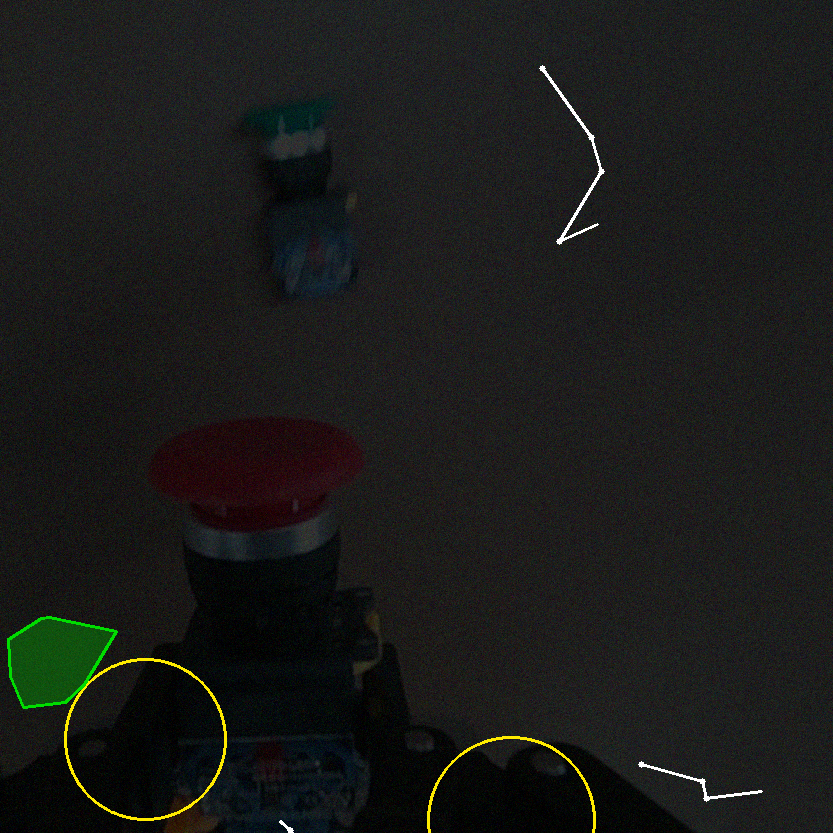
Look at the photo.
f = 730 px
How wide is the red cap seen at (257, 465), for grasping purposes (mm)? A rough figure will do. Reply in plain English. The breadth of the red cap seen at (257, 465) is about 38 mm.
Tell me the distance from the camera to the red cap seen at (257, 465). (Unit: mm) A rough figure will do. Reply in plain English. Relative to the camera, the red cap seen at (257, 465) sits at a depth of 129 mm.
